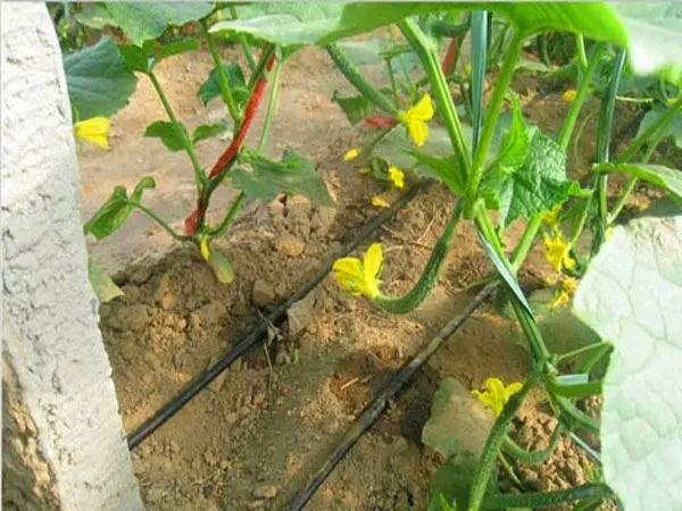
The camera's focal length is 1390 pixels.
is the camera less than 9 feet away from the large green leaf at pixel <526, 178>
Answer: Yes.
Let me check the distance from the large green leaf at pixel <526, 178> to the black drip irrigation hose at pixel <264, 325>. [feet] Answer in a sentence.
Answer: The distance is about 2.0 feet.
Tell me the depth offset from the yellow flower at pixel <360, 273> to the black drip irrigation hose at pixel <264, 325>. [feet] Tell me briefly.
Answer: Estimated 0.9 feet.
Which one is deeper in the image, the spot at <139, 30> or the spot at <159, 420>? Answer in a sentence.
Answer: The spot at <159, 420> is the farther one.
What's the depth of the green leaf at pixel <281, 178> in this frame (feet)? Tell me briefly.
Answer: 6.2 feet or so.
